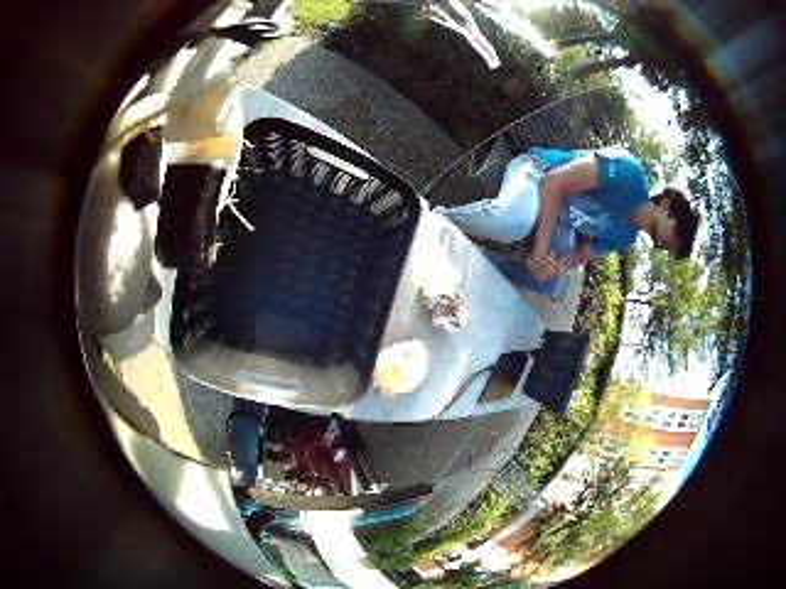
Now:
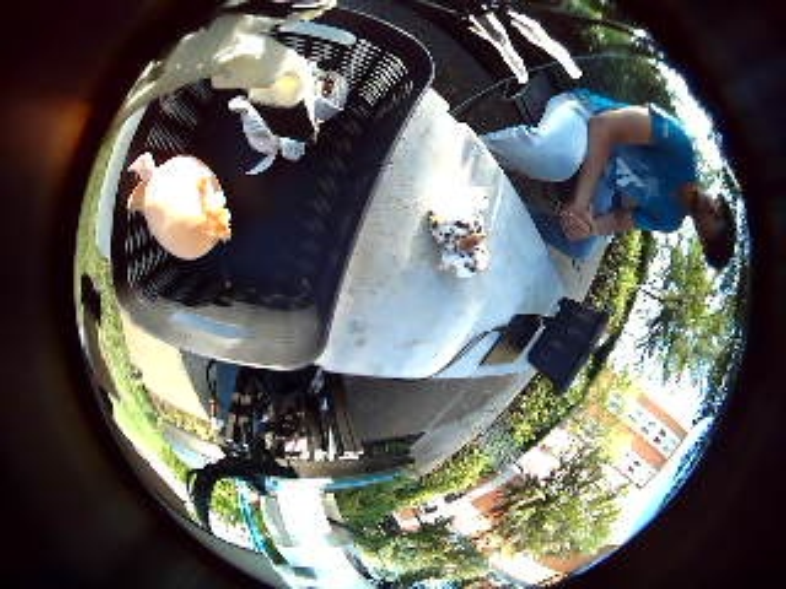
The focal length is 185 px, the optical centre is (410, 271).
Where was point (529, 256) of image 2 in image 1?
[504, 304]
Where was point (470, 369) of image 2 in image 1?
[469, 407]
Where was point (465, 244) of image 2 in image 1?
[449, 309]
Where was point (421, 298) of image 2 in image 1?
hidden
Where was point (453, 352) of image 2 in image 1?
[452, 393]
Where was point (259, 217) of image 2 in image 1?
[302, 301]
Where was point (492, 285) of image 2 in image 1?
[476, 334]
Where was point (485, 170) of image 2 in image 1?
[457, 250]
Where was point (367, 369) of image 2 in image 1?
[380, 415]
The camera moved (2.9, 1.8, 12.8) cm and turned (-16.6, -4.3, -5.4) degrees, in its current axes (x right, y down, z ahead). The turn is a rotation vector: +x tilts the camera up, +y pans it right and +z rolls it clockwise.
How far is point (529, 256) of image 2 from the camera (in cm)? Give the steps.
Match in image 1: (504, 304)
Lens distortion: too large to triangulate
Depth ≈ 55.4 cm
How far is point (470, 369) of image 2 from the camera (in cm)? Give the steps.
Match in image 1: (469, 407)
Lens distortion: too large to triangulate
Depth ≈ 64.8 cm
